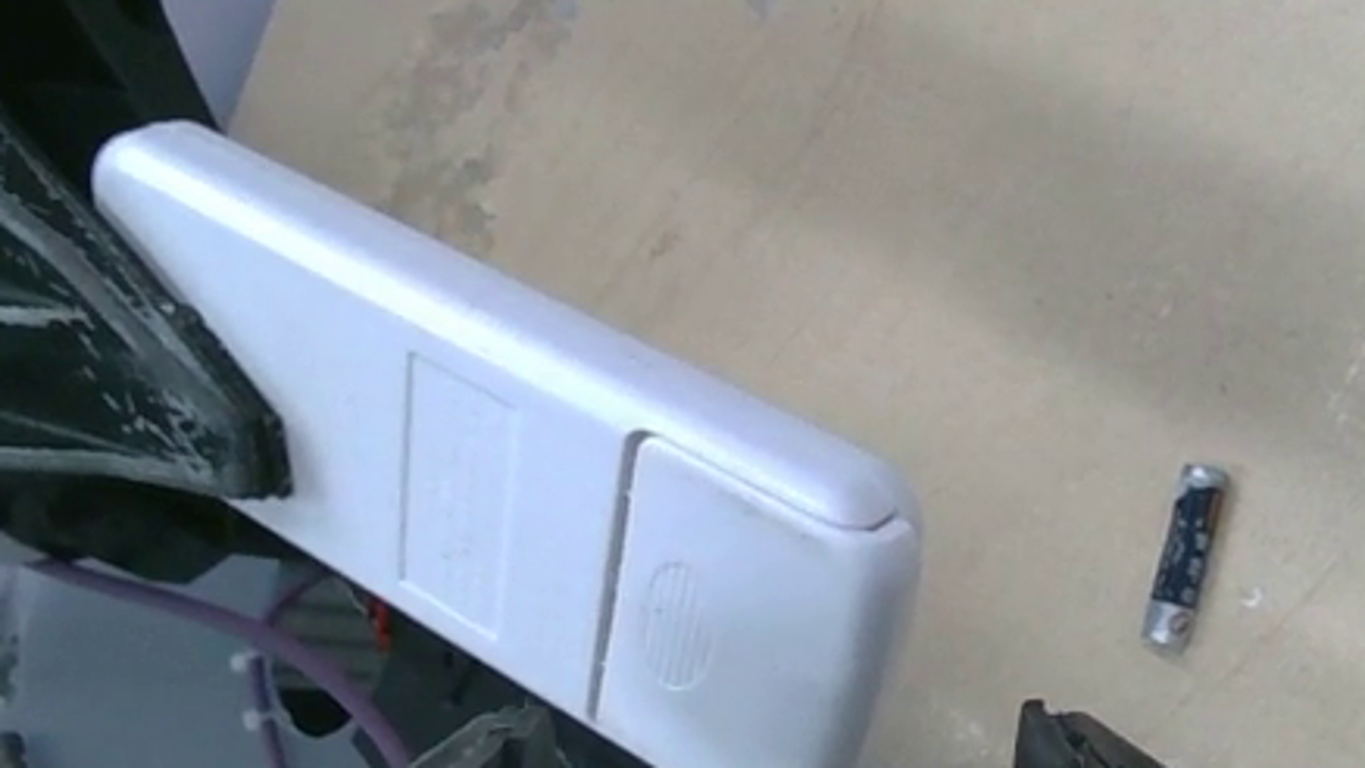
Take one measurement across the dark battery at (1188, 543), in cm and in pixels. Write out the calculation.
True span ≈ 4.3 cm
Endpoints: (1162, 647), (1209, 466)
Span in the image = √((1209 − 1162)² + (647 − 466)²) = 187 px
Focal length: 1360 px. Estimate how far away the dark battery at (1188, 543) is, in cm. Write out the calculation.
Distance from the camera = focal length × true span / span in the image = 1360 × 4.3 / 187 = 31.3 cm
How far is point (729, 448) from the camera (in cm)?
15.3
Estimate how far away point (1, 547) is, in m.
0.435
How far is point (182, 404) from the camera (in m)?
0.188
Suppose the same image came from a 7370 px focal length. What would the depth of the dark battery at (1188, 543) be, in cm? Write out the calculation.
Distance from the camera = focal length × true span / span in the image = 7370 × 4.3 / 187 = 169.5 cm
